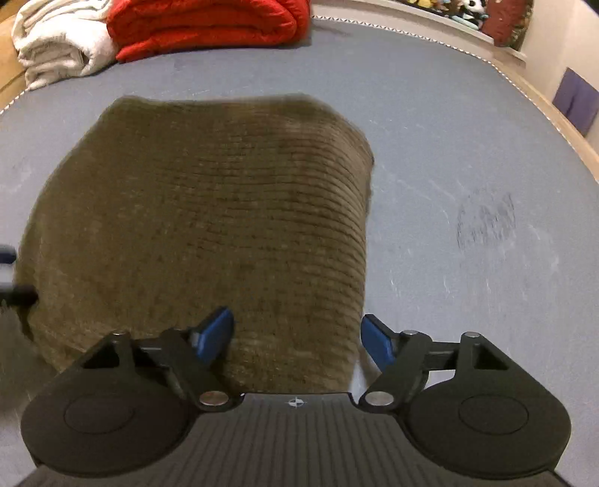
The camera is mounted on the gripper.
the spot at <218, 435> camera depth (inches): 1.8
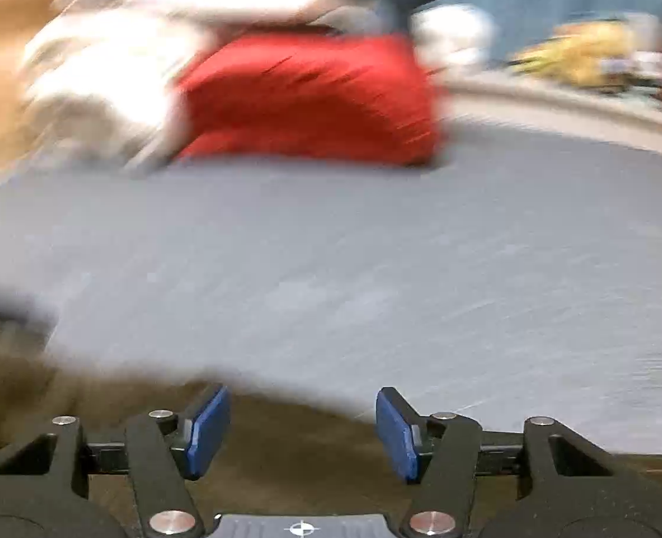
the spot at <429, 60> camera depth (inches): 50.4
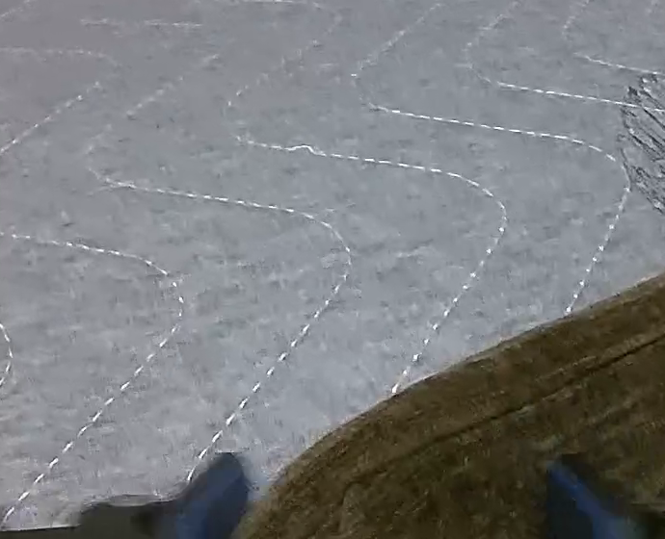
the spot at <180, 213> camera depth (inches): 9.3
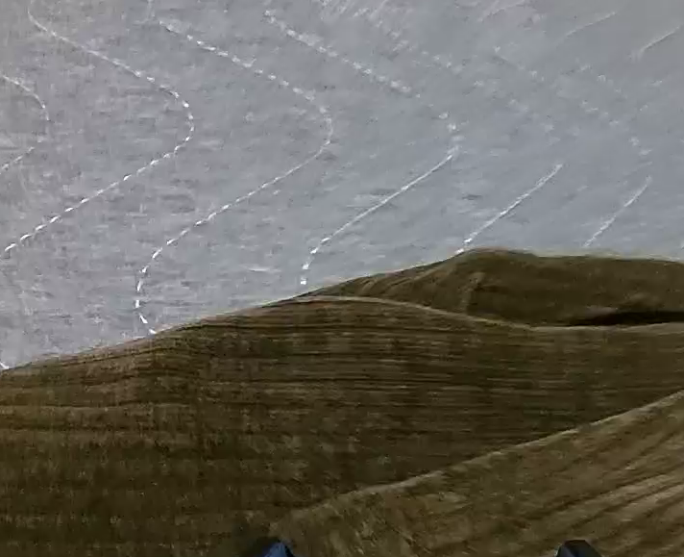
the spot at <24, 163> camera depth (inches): 9.1
